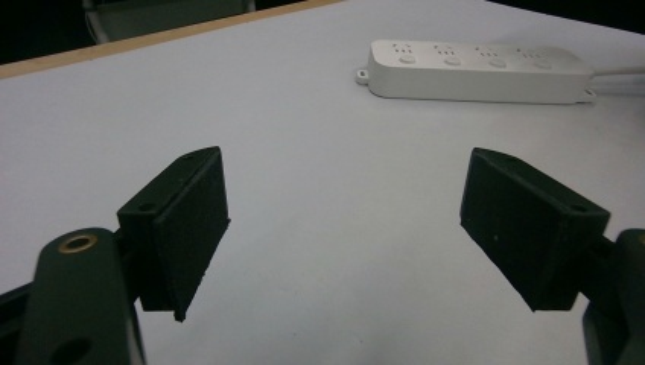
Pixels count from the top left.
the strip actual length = 20.6 cm.
